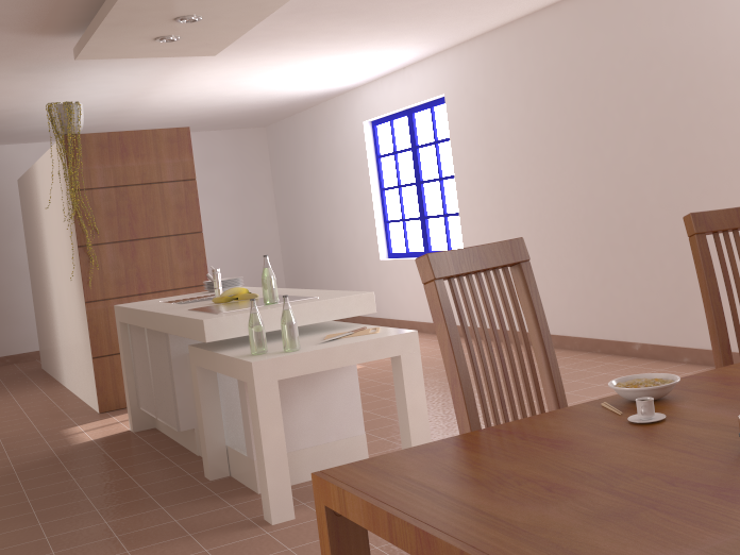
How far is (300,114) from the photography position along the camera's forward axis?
1119 cm

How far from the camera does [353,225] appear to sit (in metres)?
10.2

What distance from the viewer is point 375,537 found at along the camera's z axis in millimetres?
3466

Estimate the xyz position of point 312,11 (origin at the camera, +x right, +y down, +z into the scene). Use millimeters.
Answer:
(-368, -1691, 5944)

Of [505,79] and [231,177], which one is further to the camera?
[231,177]

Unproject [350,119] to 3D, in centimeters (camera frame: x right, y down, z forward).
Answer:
(-21, -167, 993)

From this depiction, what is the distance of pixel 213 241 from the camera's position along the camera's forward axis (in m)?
12.1

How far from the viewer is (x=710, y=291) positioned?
2.30 metres

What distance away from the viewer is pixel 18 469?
17.9ft

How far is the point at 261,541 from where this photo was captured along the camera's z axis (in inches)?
142

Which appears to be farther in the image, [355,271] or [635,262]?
[355,271]

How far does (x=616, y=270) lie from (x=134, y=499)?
3497 millimetres

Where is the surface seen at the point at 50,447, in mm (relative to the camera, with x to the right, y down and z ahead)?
(-1940, 1028, 5960)

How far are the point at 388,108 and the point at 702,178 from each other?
416cm

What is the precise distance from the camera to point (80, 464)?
5366 mm

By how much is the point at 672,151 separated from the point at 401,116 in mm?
3816

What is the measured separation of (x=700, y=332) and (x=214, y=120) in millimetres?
6918

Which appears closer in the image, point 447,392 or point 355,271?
point 447,392

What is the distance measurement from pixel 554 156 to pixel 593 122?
20.8 inches

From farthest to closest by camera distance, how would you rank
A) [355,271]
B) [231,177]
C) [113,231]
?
[231,177], [355,271], [113,231]

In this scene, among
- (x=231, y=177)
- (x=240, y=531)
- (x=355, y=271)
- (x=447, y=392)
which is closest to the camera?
(x=240, y=531)

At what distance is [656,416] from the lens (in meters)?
1.63

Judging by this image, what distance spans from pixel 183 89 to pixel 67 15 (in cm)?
314
